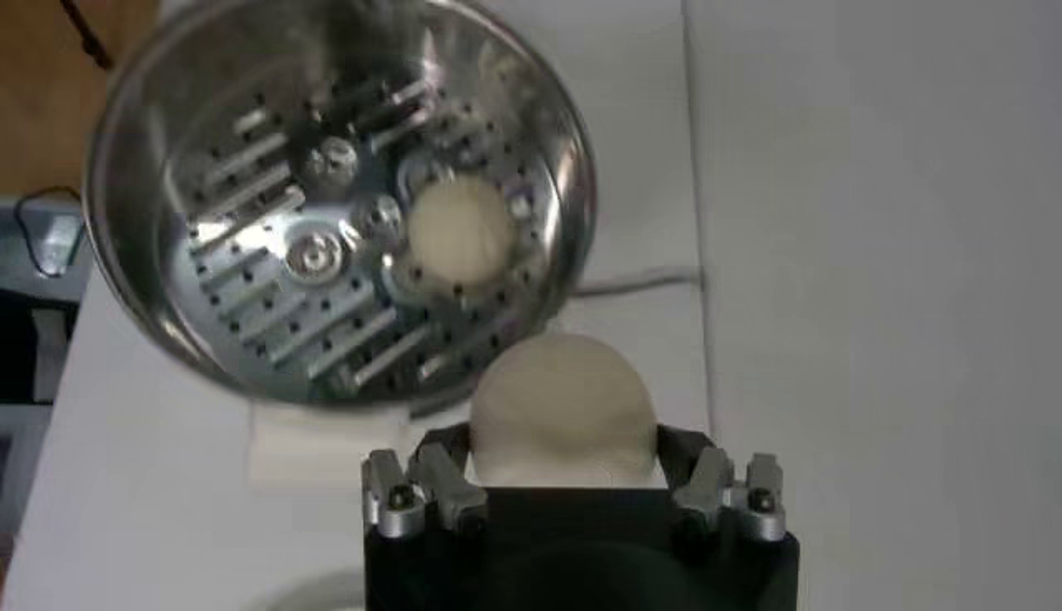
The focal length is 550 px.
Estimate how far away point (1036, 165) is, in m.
0.759
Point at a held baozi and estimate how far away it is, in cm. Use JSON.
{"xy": [558, 409], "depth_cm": 22.4}
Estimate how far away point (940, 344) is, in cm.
64.9
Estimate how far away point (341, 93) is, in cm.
41.5
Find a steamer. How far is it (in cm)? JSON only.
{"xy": [339, 193], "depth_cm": 39.5}
